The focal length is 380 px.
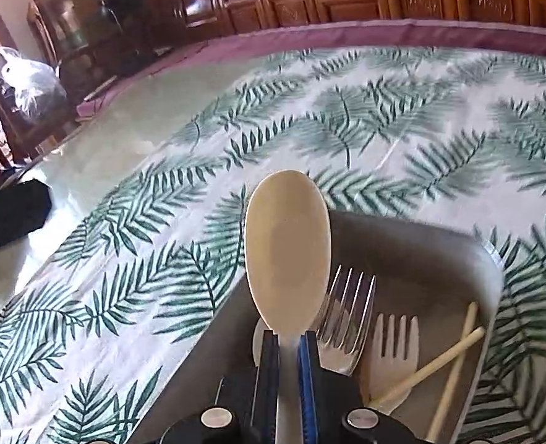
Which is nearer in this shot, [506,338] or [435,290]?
[506,338]

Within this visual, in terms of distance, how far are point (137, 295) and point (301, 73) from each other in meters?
0.39

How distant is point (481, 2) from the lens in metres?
0.83

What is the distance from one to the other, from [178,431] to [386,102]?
391 millimetres

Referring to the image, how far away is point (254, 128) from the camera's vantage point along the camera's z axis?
1.412 feet

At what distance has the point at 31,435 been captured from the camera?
0.685ft

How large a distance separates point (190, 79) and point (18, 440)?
25.71 inches

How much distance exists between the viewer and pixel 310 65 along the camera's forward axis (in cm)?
54.2

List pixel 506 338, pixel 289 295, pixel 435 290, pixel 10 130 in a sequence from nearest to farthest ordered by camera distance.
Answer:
pixel 289 295 → pixel 506 338 → pixel 435 290 → pixel 10 130

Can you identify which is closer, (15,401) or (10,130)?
(15,401)

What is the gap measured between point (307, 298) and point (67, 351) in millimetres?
236

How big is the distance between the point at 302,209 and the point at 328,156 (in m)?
0.21

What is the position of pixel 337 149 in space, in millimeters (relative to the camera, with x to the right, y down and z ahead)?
(60, -67, 346)

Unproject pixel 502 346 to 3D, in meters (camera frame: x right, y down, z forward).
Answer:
(0.121, 0.064, 0.167)

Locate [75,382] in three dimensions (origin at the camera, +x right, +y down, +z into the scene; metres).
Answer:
(-0.148, 0.115, 0.237)

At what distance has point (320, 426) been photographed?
0.07m

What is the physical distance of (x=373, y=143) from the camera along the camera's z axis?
1.104 ft

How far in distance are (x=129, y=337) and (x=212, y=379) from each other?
108 mm

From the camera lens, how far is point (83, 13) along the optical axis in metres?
1.43

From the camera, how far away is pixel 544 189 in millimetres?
233

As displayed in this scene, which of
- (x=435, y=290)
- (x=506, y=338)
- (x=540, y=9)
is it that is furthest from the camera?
(x=540, y=9)

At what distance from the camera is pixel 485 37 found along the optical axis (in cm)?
75.2

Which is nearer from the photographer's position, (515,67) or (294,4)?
(515,67)
